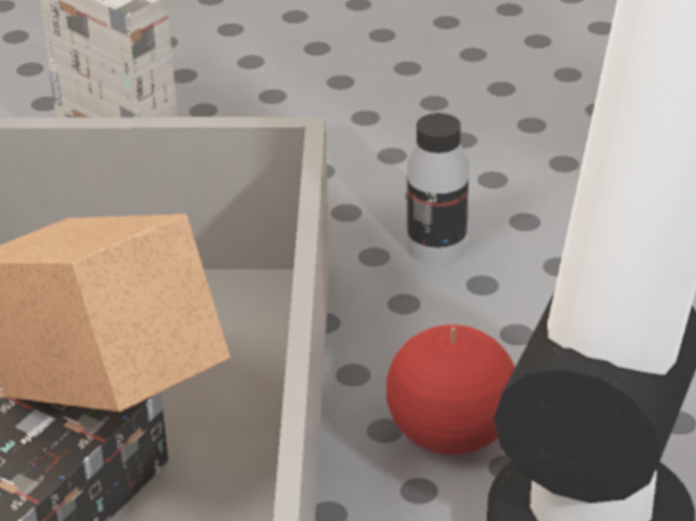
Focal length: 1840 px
Q1. Is the bottle at x=437, y=192 at a shallower depth than the box at x=97, y=310?
[A] Yes [B] No
A1. B

Q2. Is the surface at x=84, y=100 or the surface at x=22, y=490 the nearer one?
[A] the surface at x=84, y=100 [B] the surface at x=22, y=490
A2. B

Q3. Can you tell how far the surface at x=226, y=253 is from the camera?
[A] 1.27m [B] 2.47m [C] 4.80m
A3. A

Q4. What is the true 3D distance from the box at x=97, y=310 to the bottle at x=437, y=192?
[A] 0.34m [B] 0.18m [C] 0.09m [D] 0.05m
A4. A

